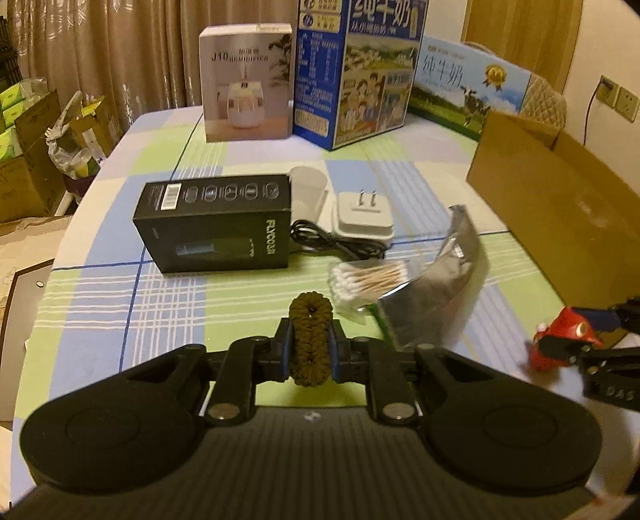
> What's the camera's distance to the spot at (148, 286)?
Close to 24.9 cm.
> Is the spot at (561, 284) more than 10 cm from where the picture was taken?
yes
> Which one is more in the foreground, the spot at (194, 157) or the spot at (301, 411)?
The spot at (301, 411) is nearer.
> What depth does the camera see the spot at (438, 337) at?
It's roughly 19.5 cm from the lens.
> What is the distance between the spot at (301, 411) and the spot at (75, 378), measured point to point?
It's about 23.2 cm.
